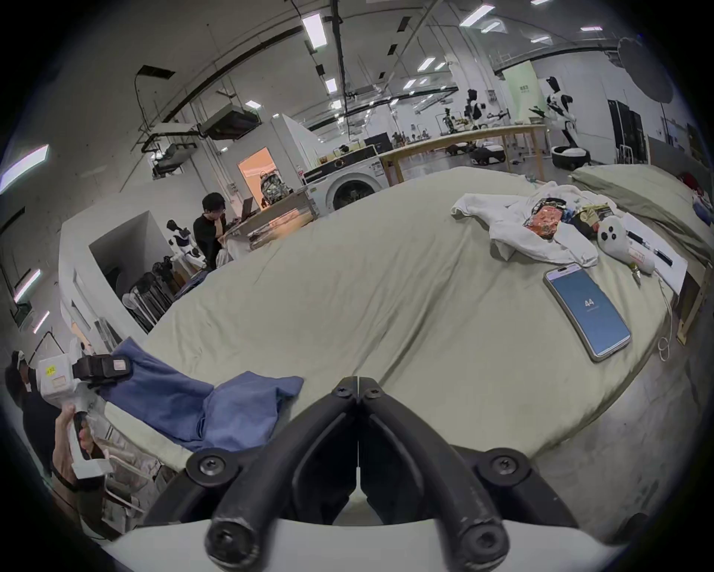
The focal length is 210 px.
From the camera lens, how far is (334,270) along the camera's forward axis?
1.651 ft

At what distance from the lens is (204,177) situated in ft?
15.50

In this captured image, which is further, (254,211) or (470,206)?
(254,211)

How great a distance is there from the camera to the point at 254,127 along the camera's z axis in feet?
15.38

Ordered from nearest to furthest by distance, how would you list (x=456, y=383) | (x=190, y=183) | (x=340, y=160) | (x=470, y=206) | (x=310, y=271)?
(x=456, y=383) → (x=470, y=206) → (x=310, y=271) → (x=340, y=160) → (x=190, y=183)

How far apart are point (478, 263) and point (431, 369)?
202mm

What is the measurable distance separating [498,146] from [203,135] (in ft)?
23.02

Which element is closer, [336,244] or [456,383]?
[456,383]

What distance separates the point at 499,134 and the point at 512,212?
1.68 metres

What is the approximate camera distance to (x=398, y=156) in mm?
1415

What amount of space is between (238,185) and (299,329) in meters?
7.16

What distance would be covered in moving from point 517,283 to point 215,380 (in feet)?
1.87

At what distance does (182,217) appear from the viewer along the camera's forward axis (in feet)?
13.74

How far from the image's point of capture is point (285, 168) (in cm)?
553.2

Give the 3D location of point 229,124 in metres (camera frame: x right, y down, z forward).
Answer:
(-3.268, -4.140, 3.700)

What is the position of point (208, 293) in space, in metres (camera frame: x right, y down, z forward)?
(-0.699, 0.033, 0.838)

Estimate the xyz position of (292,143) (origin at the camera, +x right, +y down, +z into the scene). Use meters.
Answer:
(-1.934, -4.246, 5.200)

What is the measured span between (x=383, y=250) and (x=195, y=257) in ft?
13.95

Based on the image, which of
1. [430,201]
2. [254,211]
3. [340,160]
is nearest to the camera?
[430,201]

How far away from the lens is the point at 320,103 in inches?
238.68

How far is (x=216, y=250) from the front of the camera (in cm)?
179.4

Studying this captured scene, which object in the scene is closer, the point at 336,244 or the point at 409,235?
the point at 409,235

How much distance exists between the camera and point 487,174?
2.276 feet
